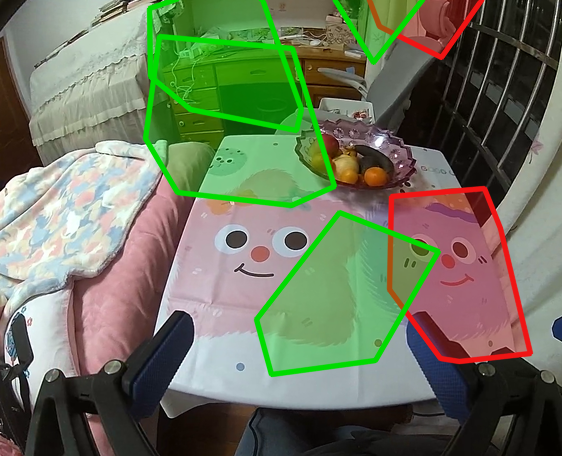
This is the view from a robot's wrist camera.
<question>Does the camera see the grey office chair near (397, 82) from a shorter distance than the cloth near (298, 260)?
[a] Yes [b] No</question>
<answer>b</answer>
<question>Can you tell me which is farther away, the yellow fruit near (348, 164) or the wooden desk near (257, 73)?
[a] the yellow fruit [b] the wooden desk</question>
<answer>b</answer>
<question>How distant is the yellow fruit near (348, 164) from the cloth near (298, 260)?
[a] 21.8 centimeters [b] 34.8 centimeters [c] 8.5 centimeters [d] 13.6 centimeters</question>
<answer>a</answer>
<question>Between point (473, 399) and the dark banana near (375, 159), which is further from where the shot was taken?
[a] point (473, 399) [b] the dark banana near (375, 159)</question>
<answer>b</answer>
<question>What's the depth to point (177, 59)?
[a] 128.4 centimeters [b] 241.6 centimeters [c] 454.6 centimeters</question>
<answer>a</answer>
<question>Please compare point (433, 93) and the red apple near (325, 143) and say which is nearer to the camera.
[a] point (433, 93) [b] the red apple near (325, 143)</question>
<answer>b</answer>
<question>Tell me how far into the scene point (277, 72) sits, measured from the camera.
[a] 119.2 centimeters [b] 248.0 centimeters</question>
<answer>a</answer>
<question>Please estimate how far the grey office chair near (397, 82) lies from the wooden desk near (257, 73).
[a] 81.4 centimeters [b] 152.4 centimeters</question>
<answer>a</answer>
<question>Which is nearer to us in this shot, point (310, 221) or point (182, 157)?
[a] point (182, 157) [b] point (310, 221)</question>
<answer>b</answer>
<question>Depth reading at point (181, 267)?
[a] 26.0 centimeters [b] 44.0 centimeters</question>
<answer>b</answer>
